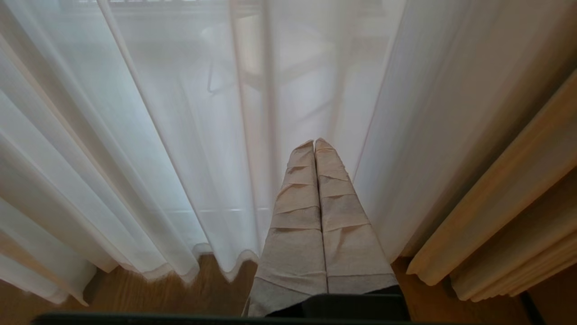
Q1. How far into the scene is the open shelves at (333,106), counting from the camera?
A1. Can't see any open shelves

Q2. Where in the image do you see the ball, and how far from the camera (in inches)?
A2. Not found

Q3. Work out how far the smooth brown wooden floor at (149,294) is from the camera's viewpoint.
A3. 41.7 inches

